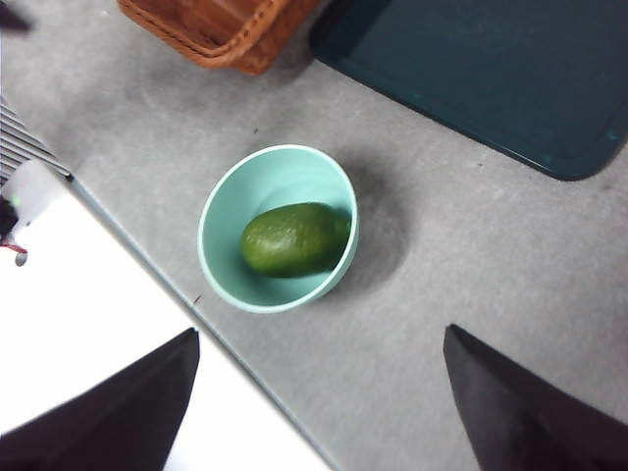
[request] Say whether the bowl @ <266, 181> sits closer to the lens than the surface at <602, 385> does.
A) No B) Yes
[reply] A
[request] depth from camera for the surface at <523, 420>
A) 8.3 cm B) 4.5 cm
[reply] A
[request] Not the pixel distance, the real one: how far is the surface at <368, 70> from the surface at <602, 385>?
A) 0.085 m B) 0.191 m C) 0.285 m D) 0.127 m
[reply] C
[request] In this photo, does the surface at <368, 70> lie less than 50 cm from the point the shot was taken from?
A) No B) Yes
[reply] B
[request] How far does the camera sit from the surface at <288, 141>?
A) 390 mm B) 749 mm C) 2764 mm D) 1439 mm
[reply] A
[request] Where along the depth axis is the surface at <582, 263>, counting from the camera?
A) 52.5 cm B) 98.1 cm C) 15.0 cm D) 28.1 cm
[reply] D
